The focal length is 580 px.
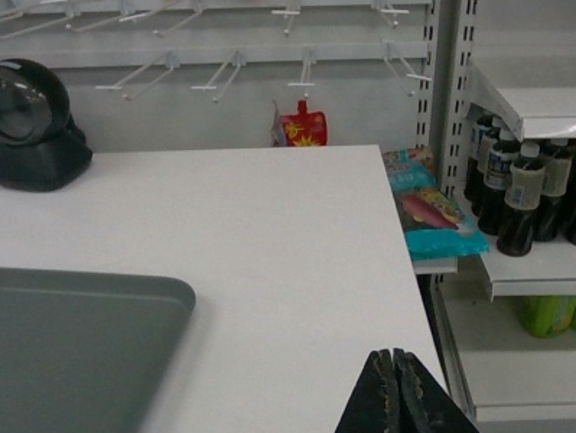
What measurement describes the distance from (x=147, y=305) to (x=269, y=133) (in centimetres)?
76.5

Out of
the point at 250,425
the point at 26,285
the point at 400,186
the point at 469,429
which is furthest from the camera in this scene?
the point at 400,186

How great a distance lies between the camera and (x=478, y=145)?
1.116 metres

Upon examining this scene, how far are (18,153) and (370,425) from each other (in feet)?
2.139

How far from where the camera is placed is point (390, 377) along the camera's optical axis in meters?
0.089

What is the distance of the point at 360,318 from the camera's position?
44.4 cm

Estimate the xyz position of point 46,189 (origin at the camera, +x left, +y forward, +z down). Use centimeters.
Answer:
(25.9, 65.1, -2.8)

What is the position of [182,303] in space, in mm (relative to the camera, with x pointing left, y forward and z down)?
(81, 458, 68)

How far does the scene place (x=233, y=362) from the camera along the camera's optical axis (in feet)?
1.343

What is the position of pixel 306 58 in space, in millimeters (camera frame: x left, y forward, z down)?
(-37, 1106, -298)

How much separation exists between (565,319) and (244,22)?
86.0cm

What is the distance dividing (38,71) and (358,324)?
43.5cm

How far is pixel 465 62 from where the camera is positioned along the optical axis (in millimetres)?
1103

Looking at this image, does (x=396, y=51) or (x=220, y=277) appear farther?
(x=396, y=51)

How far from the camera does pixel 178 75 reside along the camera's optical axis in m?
1.137

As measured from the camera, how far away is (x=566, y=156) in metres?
0.969

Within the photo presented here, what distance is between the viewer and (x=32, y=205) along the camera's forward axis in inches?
24.70

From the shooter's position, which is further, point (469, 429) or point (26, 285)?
point (26, 285)

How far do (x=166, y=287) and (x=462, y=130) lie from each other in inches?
33.92

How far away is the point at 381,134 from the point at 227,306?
2.621ft

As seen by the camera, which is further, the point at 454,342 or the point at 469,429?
the point at 454,342

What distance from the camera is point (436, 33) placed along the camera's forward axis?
3.567ft

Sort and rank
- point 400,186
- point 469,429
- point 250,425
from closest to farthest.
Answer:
point 469,429 < point 250,425 < point 400,186
